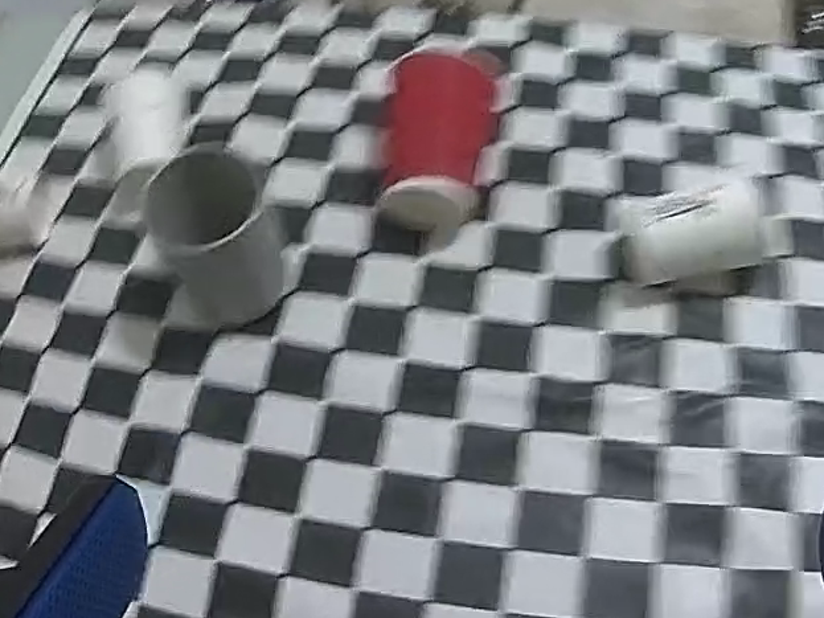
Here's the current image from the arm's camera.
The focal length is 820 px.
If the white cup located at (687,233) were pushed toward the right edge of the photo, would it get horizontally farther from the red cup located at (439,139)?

yes

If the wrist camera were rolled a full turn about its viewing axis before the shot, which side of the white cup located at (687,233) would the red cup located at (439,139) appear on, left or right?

left

